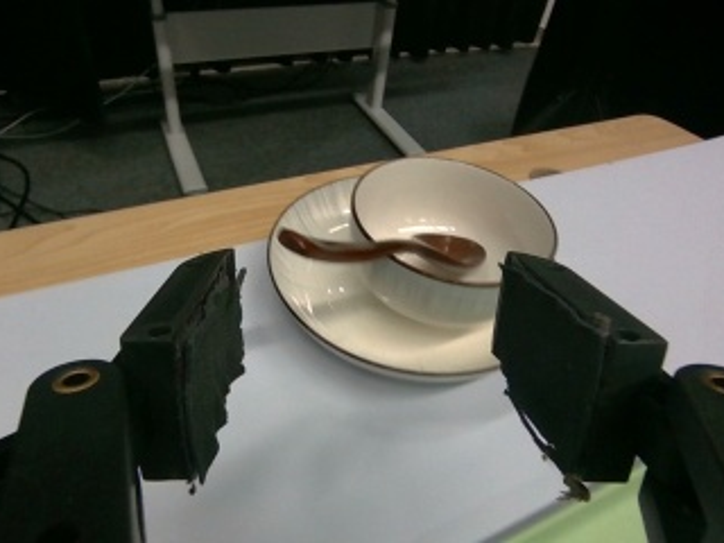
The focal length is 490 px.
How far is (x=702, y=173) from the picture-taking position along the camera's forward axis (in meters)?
0.500

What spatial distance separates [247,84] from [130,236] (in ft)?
5.827

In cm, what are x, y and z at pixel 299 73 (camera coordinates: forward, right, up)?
(209.1, -27.1, 85.1)

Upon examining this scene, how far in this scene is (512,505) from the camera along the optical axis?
0.774ft

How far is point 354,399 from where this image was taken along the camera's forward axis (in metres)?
0.267

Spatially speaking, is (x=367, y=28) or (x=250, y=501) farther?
(x=367, y=28)

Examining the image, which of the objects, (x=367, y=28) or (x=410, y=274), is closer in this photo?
(x=410, y=274)

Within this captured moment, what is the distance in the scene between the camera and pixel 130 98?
1.787 meters

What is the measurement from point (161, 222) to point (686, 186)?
18.57 inches

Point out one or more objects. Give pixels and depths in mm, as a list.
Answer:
- spoon (376,245): 231 mm
- saucer (342,329): 289 mm

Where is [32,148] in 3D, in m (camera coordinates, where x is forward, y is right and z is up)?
(1.490, -1.058, 0.397)

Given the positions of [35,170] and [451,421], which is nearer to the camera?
[451,421]

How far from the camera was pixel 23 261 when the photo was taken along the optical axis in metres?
0.333

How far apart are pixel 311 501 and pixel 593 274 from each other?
0.850 feet

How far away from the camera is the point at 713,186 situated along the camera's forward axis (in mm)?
483

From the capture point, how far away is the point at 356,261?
8.40 inches

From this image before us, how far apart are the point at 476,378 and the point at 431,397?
0.031 m

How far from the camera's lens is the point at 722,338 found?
336mm
